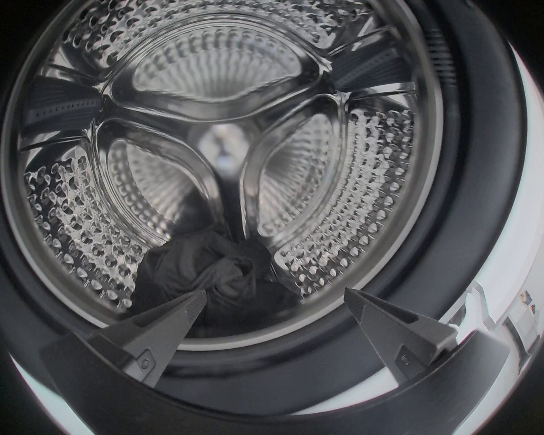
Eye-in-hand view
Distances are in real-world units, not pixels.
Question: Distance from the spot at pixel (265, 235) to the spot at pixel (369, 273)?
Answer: 24.2 centimeters

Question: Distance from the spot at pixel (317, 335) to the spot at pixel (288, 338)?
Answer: 2.6 centimeters

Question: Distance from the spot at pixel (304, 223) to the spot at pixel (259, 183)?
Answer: 14.9 centimeters

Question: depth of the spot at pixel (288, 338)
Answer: 11.1 centimeters

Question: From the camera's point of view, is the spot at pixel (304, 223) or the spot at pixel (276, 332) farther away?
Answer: The spot at pixel (304, 223)

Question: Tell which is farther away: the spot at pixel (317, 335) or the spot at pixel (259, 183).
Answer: The spot at pixel (259, 183)

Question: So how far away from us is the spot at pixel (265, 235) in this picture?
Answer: 33.5 centimeters

